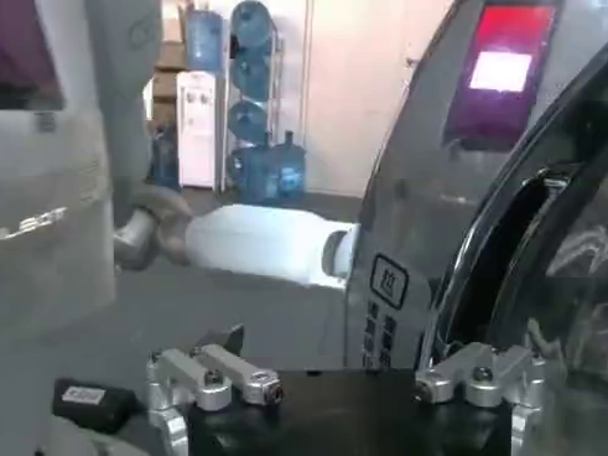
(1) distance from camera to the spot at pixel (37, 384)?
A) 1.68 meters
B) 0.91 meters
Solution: B
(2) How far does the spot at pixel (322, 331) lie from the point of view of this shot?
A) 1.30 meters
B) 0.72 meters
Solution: A
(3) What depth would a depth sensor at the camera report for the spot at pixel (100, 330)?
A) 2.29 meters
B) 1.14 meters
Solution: B
